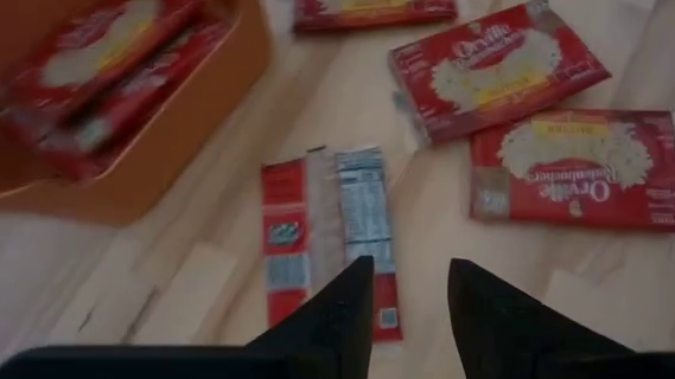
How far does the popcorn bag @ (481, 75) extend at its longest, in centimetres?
Somewhere around 16.0 centimetres.
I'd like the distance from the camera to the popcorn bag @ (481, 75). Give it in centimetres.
It's 33.4 centimetres away.
